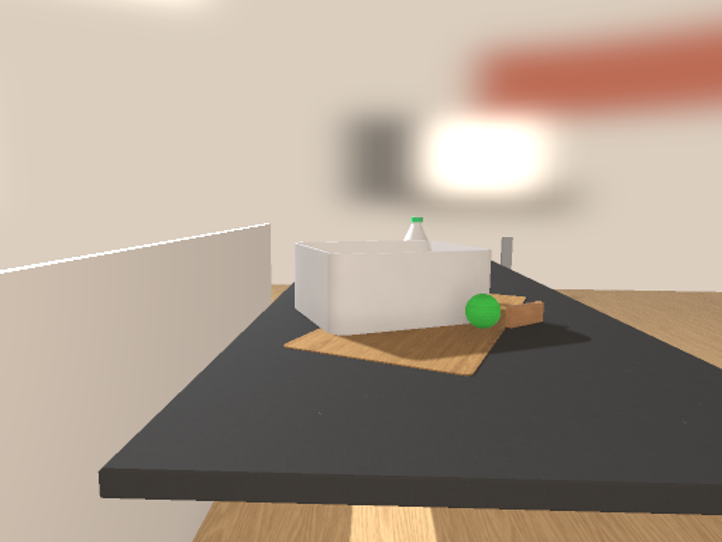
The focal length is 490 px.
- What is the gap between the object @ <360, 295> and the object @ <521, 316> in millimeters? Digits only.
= 48
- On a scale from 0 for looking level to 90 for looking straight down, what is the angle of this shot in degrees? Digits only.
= 8
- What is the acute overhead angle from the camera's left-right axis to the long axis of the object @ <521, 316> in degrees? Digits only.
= 35
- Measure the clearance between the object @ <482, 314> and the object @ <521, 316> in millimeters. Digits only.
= 15
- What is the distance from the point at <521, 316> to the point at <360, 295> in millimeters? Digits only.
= 316
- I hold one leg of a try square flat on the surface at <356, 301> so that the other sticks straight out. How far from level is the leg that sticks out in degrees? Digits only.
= 0
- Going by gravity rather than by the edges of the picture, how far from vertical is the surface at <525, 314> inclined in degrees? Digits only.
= 1
